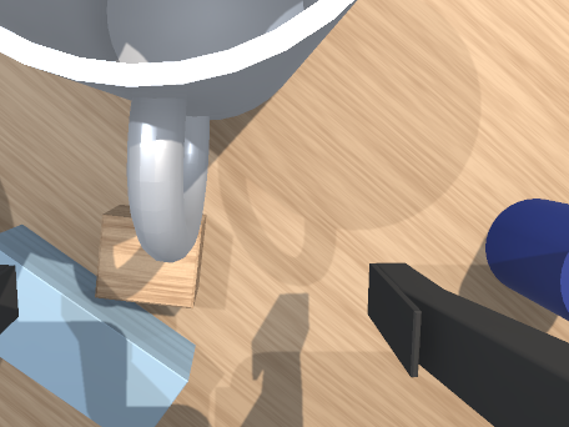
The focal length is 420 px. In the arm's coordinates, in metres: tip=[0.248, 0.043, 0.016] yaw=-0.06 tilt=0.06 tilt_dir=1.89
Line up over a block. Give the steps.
Block: pixel (141, 271)
Spot straight below the gripper: (207, 242)
Error right in the picture ≈ -0.021 m
Error up in the picture ≈ -0.004 m
Picture right, in the arm's axes = (cos(yaw), sin(yaw)) = (cos(-0.06), sin(-0.06)) = (0.998, -0.060)
Picture up, in the arm's axes = (-sin(yaw), cos(yaw)) = (0.060, 0.998)
Move = error right × picture right + error up × picture up = -0.021 × (0.998, -0.060) + (-0.004) × (0.060, 0.998) = (-0.021, -0.003) m
Goal = tip + move = (0.248, 0.043) + (-0.021, -0.003) = (0.227, 0.040) m
Length of the move = √((-0.021)² + (-0.003)²) = 0.021 m
Already lined up (within 0.02 m)? 0.021 ≥ 0.02, so no
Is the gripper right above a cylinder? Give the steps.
Cylinder: pixel (567, 262)
Spot straight below the gripper: (207, 242)
Error right in the picture ≈ 0.114 m
Error up in the picture ≈ 0.005 m (measured parallel to the ground, though from here the point appears below the landing spot)
Picture right, in the arm's axes = (cos(yaw), sin(yaw)) = (cos(-0.06), sin(-0.06)) = (0.998, -0.060)
Picture up, in the arm's axes = (-sin(yaw), cos(yaw)) = (0.060, 0.998)
Move = error right × picture right + error up × picture up = 0.114 × (0.998, -0.060) + 0.005 × (0.060, 0.998) = (0.114, -0.002) m
Goal = tip + move = (0.248, 0.043) + (0.114, -0.002) = (0.362, 0.041) m
Length of the move = √(0.114² + (-0.002)²) = 0.114 m
Lined up (within 0.02 m)? 0.114 ≥ 0.02, so no
